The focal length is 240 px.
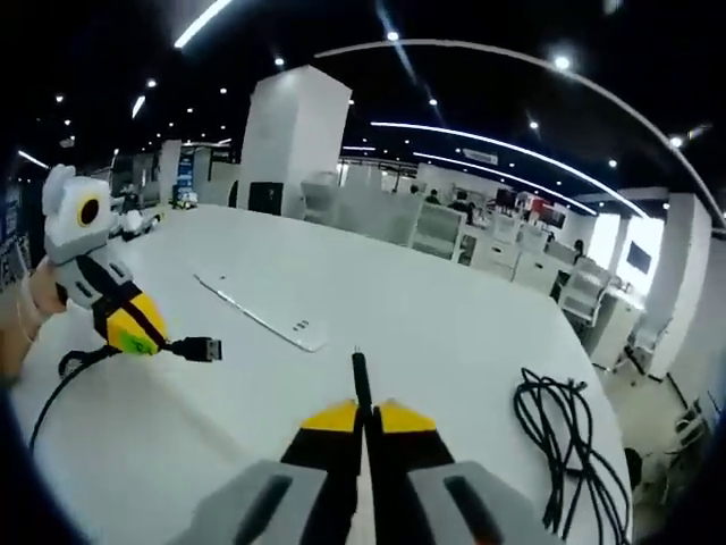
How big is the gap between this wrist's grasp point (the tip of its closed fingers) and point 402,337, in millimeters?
190

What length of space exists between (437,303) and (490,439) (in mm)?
285

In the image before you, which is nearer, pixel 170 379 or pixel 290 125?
pixel 170 379

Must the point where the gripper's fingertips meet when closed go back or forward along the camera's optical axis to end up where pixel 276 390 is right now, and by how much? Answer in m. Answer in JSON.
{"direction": "forward", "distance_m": 0.070}

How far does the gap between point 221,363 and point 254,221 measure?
0.800 meters

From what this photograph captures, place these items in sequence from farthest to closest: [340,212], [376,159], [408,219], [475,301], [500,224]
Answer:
[376,159], [500,224], [340,212], [408,219], [475,301]

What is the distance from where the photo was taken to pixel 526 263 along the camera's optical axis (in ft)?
5.555

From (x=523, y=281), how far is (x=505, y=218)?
0.591 meters

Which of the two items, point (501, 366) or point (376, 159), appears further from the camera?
point (376, 159)

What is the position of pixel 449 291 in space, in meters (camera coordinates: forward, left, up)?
(0.502, -0.183, -0.005)

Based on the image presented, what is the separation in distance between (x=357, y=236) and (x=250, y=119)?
3.187 metres

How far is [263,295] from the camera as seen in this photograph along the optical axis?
1.151 feet

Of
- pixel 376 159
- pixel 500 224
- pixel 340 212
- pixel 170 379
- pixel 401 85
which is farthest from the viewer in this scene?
pixel 376 159

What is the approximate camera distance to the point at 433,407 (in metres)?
0.209

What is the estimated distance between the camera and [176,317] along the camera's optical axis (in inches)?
9.86

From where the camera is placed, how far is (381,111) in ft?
12.077

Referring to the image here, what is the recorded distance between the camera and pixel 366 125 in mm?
4410

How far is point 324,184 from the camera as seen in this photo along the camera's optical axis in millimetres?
2345

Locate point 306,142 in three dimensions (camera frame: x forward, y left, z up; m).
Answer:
(2.539, 0.747, 1.845)

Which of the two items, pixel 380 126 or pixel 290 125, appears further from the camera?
pixel 380 126

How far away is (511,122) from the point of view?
2607 millimetres

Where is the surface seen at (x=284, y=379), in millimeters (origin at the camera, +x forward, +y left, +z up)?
(212, 80, -89)

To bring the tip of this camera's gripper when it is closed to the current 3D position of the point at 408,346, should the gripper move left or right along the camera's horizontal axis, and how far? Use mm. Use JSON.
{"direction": "right", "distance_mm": 44}

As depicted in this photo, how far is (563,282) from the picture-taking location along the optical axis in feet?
5.357

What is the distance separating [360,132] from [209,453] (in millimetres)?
5772

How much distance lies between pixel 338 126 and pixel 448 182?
9.883ft

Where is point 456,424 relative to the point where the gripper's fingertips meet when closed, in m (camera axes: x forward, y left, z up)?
(0.063, -0.075, -0.074)
